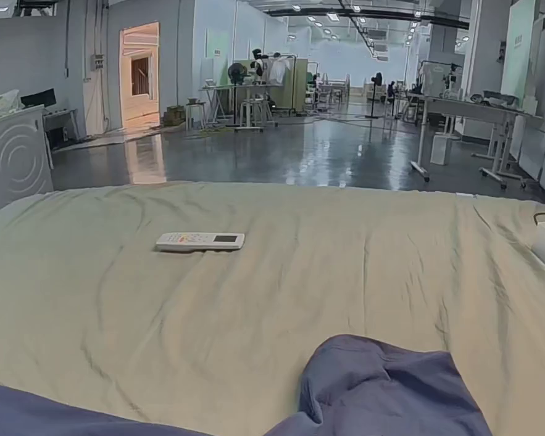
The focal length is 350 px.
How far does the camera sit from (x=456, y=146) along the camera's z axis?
4.67m

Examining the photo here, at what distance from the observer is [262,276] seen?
0.51 m

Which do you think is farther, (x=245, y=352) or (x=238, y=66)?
(x=238, y=66)

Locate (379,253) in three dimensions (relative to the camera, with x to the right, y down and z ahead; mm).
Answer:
(174, 56, 558)

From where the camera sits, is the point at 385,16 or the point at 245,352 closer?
the point at 245,352

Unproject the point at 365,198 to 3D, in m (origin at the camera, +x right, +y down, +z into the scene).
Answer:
(0.218, -0.049, 0.828)

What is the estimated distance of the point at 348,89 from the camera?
6.33m

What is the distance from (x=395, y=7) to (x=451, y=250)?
293.61 inches

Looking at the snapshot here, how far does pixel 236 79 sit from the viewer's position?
665.4 cm

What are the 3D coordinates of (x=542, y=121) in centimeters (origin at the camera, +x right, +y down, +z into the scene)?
(264.8, -118.0, 285.0)

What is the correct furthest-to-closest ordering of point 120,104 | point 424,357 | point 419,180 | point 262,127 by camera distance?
point 120,104 > point 262,127 > point 419,180 > point 424,357

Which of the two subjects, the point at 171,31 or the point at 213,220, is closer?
the point at 213,220

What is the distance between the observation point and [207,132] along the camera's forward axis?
5.94 metres

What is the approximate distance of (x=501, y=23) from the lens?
4371 mm

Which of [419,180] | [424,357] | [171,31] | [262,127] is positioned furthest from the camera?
[171,31]

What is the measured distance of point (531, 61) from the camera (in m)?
2.80

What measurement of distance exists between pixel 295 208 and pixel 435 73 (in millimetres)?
6576

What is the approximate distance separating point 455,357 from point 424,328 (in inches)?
2.30

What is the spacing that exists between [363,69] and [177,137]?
3.59 meters

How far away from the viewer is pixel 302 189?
915 mm

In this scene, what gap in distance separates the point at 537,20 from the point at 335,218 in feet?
12.78

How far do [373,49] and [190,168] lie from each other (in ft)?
14.95

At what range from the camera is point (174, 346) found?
1.254ft
